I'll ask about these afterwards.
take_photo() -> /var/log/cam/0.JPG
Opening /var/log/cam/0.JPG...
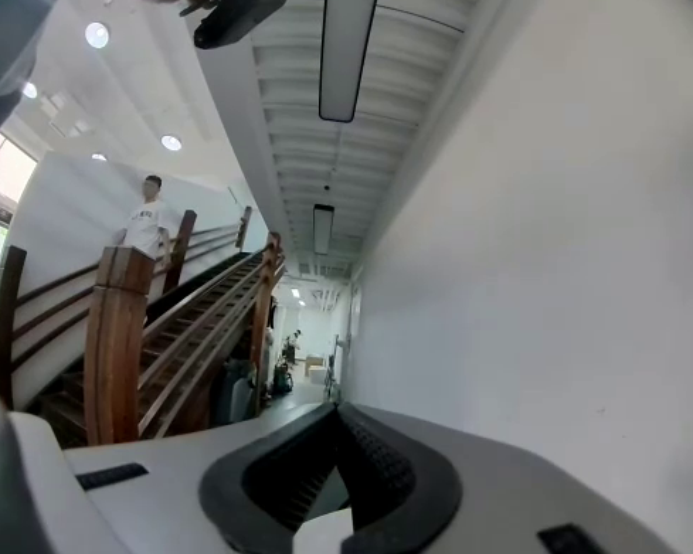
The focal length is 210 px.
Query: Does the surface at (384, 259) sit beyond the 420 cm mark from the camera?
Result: no
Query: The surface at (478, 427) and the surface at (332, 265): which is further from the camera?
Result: surface at (332, 265)
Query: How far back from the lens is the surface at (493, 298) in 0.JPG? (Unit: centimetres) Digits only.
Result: 57.8
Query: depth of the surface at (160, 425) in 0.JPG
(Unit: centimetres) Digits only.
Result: 96.4
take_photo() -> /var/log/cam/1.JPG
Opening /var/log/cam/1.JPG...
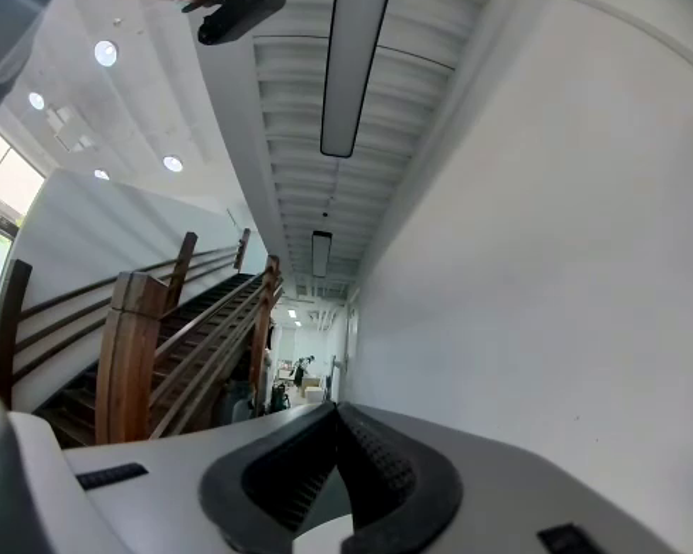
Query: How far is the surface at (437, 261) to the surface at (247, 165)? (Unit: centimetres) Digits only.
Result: 153.9
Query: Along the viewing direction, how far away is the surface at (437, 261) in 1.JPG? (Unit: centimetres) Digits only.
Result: 104.7
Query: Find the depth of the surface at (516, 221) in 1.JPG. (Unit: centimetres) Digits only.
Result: 54.9
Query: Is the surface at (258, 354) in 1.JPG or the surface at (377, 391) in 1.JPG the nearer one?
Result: surface at (377, 391) in 1.JPG
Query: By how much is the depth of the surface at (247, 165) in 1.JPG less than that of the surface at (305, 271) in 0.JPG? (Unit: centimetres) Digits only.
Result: 261.4
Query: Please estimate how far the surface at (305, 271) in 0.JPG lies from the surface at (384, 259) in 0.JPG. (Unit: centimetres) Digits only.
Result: 243.7
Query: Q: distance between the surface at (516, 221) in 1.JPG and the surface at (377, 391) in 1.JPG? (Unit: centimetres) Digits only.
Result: 161.2
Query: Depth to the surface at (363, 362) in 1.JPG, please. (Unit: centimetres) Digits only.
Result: 231.5
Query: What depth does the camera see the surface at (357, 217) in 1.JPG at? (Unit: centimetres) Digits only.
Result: 243.7
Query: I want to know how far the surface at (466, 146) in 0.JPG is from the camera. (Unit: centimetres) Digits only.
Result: 78.8
